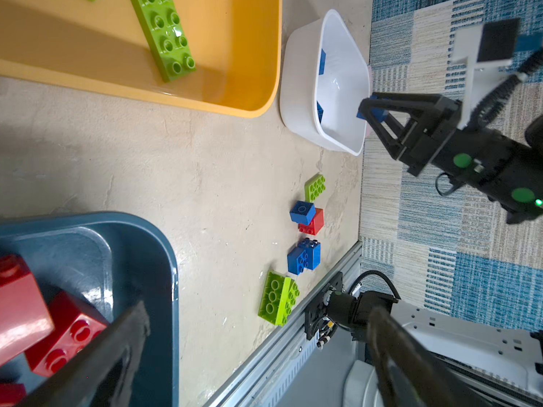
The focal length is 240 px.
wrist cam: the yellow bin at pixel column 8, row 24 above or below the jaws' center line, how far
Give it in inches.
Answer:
Up 4 inches.
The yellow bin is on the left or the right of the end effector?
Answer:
Left.
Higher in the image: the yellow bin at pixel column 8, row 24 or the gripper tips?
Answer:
The yellow bin at pixel column 8, row 24.
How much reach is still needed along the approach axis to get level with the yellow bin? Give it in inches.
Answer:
~4 inches.
